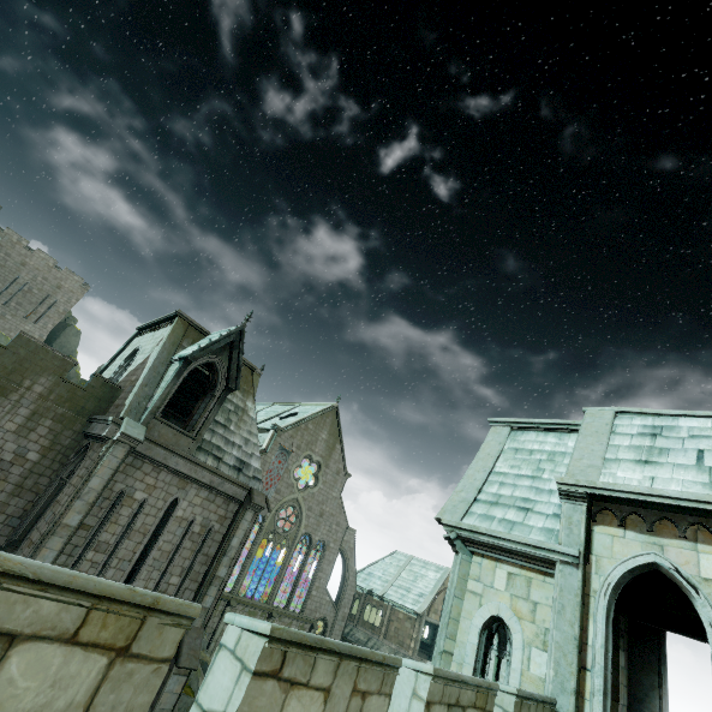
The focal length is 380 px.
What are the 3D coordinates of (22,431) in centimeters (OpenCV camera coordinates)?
(-1356, 307, 1602)

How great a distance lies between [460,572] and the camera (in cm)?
1046

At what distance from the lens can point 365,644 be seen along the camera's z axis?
46402 millimetres

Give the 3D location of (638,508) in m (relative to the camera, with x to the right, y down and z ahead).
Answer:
(6.55, 3.54, 8.89)

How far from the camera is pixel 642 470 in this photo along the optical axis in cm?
903

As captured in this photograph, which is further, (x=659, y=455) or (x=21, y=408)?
(x=21, y=408)

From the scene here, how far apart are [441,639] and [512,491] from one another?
4.30m

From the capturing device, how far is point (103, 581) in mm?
2550

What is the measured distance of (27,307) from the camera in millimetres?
44062

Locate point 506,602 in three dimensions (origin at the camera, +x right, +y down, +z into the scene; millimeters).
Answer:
(3697, 6041, 9547)

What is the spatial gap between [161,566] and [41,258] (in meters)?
45.5

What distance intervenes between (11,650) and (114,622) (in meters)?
0.50

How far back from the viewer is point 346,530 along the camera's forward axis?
4408 centimetres

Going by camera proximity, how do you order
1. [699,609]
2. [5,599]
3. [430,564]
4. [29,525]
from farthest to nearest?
1. [430,564]
2. [29,525]
3. [699,609]
4. [5,599]

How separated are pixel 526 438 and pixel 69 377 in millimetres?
54870

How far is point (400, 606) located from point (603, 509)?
46.1 meters

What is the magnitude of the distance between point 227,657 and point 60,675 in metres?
1.49

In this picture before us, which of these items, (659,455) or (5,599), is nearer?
(5,599)

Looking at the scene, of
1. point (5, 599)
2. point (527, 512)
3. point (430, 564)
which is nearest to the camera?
point (5, 599)

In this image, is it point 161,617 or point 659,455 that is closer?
point 161,617

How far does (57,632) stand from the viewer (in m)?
2.36

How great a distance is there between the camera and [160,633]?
9.01ft

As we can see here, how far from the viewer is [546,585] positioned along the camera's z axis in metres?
9.21
